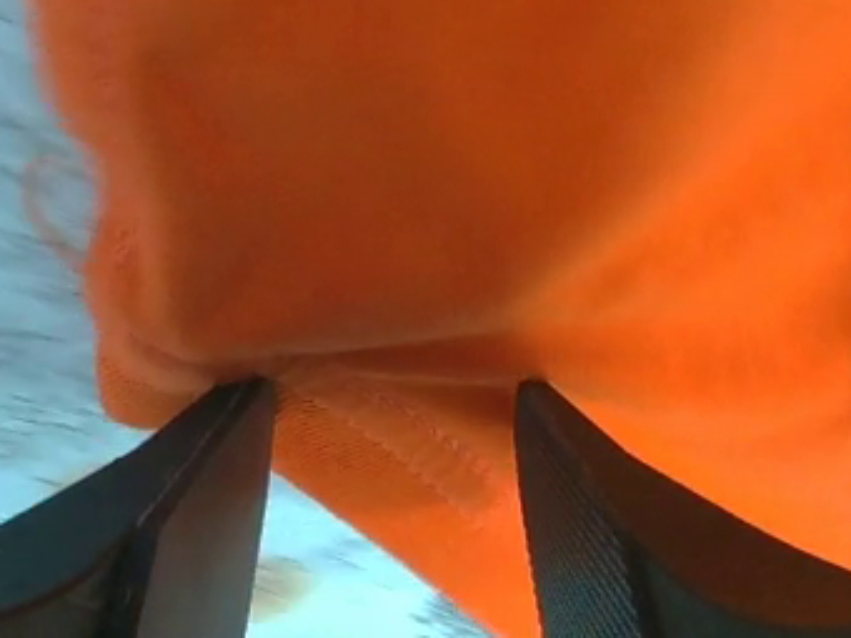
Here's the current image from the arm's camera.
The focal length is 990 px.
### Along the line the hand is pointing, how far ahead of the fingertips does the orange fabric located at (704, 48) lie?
0.6 cm

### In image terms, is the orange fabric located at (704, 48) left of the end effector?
no

